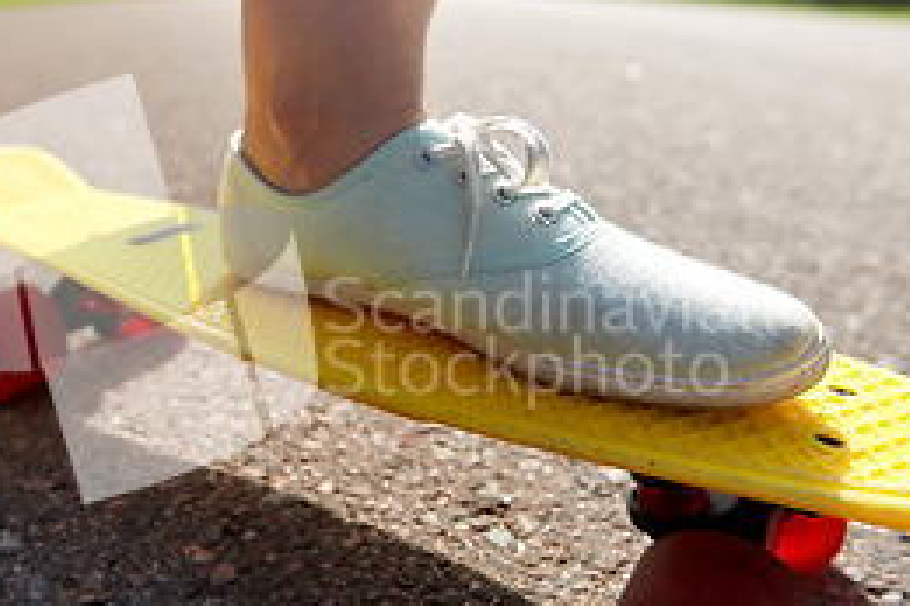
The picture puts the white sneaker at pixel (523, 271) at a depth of 454 mm.
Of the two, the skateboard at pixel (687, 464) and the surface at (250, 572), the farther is the surface at (250, 572).
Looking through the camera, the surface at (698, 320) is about 421 mm away.
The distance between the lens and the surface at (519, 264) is 456 mm.
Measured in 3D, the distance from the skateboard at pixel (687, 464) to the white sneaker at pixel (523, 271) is 102 mm.
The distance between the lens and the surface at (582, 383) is 443 mm.
